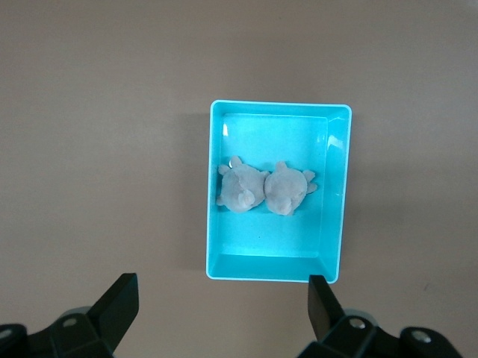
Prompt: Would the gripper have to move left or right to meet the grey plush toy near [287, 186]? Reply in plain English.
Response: Right.

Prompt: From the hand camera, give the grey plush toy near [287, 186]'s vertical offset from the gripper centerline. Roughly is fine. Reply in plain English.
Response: Jog 2 cm up.

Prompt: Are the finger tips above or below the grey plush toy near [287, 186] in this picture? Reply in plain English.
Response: In the picture, the finger tips are below the grey plush toy near [287, 186].

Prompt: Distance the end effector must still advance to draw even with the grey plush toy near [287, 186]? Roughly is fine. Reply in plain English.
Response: 38 cm in the pointing direction.

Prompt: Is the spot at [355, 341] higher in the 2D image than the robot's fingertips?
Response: No.

